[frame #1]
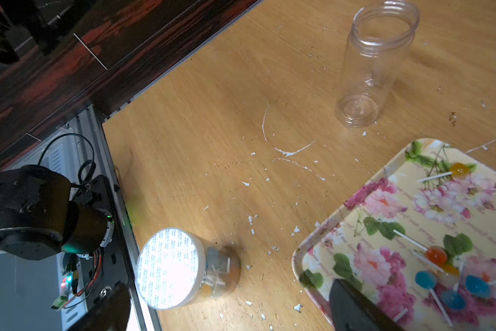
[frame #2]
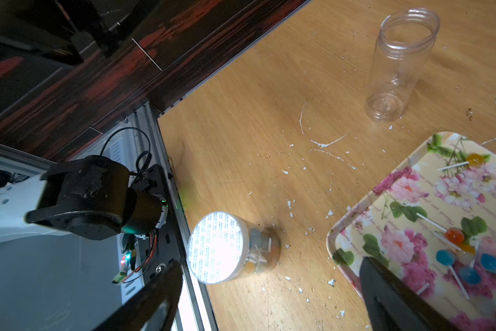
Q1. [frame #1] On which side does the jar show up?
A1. Right.

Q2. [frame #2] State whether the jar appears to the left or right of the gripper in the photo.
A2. Right.

